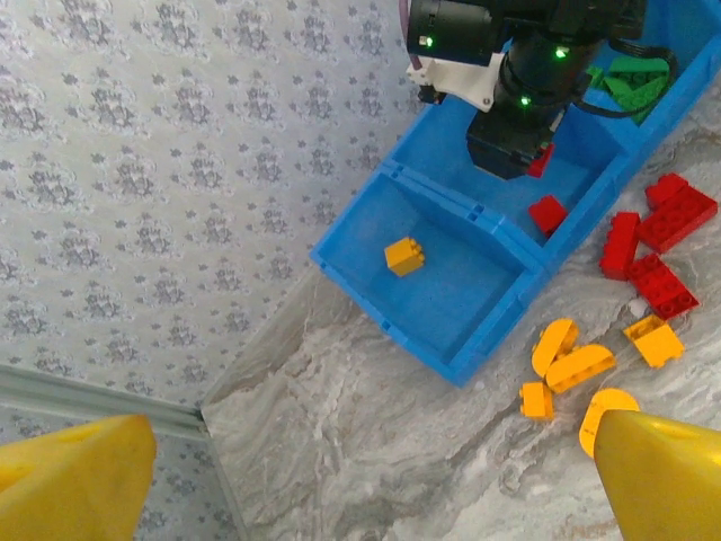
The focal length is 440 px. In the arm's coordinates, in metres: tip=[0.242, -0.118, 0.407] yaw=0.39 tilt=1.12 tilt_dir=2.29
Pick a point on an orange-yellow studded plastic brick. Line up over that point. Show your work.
Orange-yellow studded plastic brick: at (655, 338)
Spot straight below the gripper: (640, 526)
Error right in the picture ≈ 0.059 m
Error up in the picture ≈ 0.141 m
Picture right, in the arm's axes = (cos(yaw), sin(yaw)) = (cos(0.39), sin(0.39)) = (0.925, 0.380)
Picture up, in the arm's axes = (-sin(yaw), cos(yaw)) = (-0.380, 0.925)
Move = error right × picture right + error up × picture up = 0.059 × (0.925, 0.380) + 0.141 × (-0.380, 0.925) = (0.001, 0.153) m
Goal = tip + move = (0.242, -0.118) + (0.001, 0.153) = (0.243, 0.035) m
Distance to move = √(0.001² + 0.153²) = 0.153 m
Lined up before the move (within 0.02 m)? 0.153 ≥ 0.02, so no
